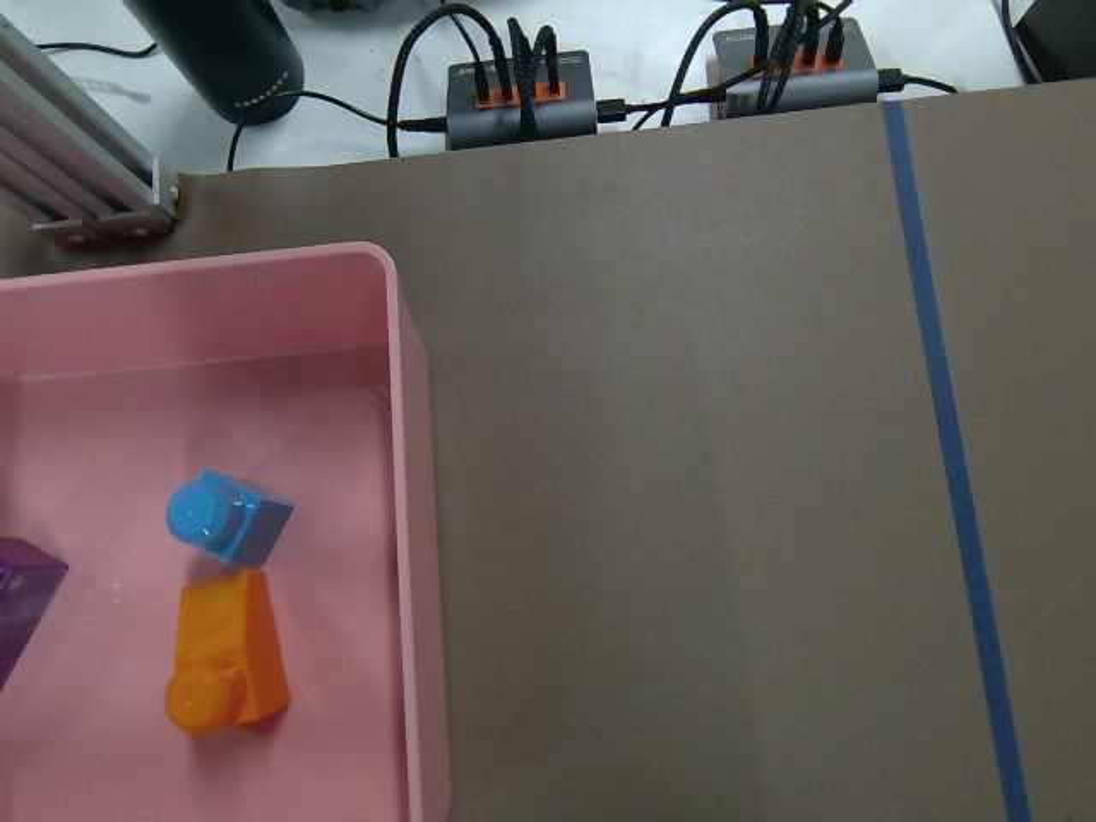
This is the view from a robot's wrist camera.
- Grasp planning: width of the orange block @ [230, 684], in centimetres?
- 4.5 centimetres
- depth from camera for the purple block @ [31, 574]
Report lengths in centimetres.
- 35.8 centimetres
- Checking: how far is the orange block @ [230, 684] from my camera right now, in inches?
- 12.5 inches
